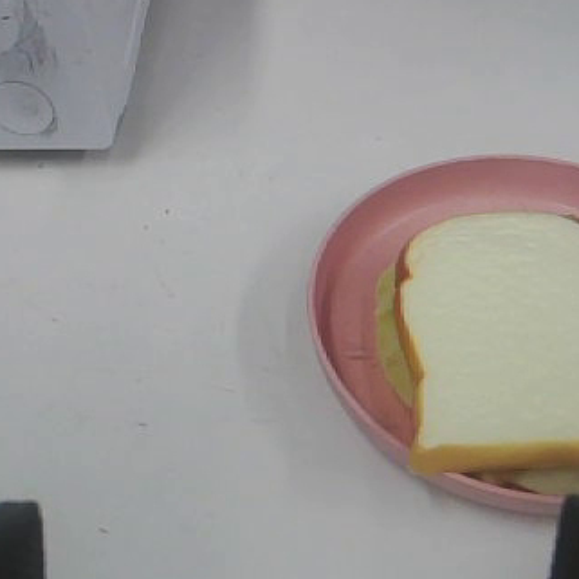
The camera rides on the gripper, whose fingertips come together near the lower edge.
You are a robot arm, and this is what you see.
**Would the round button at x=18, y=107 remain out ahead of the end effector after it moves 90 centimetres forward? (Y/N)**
N

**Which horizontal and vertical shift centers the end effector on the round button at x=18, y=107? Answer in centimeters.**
Left by 14.4 centimetres, then up by 1.0 centimetres

